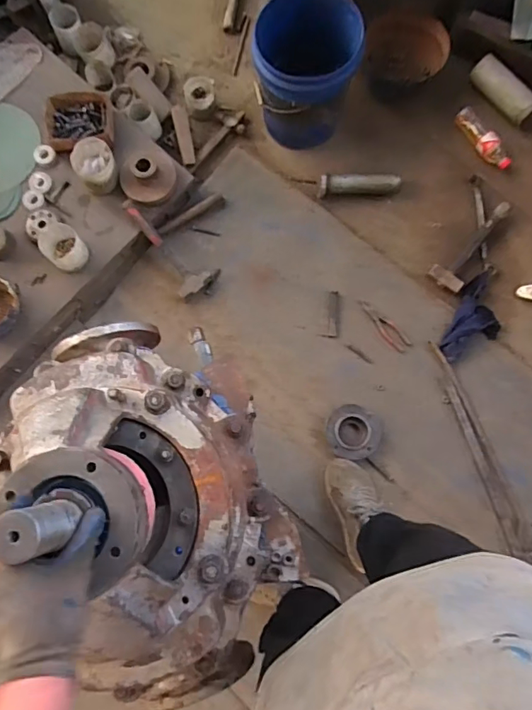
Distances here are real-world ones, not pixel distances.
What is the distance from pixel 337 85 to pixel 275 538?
3.890 ft

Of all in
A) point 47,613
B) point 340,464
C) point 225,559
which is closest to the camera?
point 47,613

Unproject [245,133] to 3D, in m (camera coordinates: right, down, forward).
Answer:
(-0.067, -0.697, 1.601)

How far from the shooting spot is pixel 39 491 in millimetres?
524

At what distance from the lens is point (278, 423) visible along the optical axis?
1412mm

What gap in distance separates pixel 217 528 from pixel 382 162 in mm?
1340

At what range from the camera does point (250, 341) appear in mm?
1454

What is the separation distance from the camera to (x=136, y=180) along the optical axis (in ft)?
4.757

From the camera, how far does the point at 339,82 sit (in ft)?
4.486

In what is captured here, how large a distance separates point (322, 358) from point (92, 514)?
1.014m

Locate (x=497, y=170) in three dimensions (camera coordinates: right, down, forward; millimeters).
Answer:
(695, -555, 1559)

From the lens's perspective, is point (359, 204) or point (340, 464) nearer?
point (340, 464)

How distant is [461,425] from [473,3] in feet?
4.354

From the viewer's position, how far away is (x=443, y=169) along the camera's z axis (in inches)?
62.42

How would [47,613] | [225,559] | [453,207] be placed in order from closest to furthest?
1. [47,613]
2. [225,559]
3. [453,207]

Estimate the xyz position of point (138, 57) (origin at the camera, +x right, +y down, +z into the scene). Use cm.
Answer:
(-41.9, -97.3, 165.5)

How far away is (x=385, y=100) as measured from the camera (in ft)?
5.179

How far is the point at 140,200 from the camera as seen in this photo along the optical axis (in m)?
1.458

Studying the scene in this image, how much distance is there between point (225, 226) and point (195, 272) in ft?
0.562

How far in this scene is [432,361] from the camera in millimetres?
1433

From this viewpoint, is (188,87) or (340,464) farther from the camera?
(188,87)

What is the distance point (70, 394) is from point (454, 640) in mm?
480
